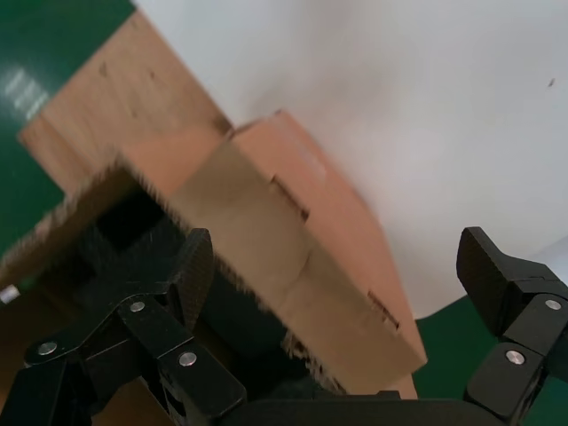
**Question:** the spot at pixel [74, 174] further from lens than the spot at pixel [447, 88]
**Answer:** Yes.

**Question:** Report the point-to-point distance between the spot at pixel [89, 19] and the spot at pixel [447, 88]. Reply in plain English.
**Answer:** The straight-line distance between the spot at pixel [89, 19] and the spot at pixel [447, 88] is 37.1 cm.

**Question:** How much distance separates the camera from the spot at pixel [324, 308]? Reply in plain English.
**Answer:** The photo places the spot at pixel [324, 308] at a depth of 22.1 cm.

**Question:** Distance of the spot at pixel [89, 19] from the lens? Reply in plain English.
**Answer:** The range from the camera to the spot at pixel [89, 19] is 39.9 cm.

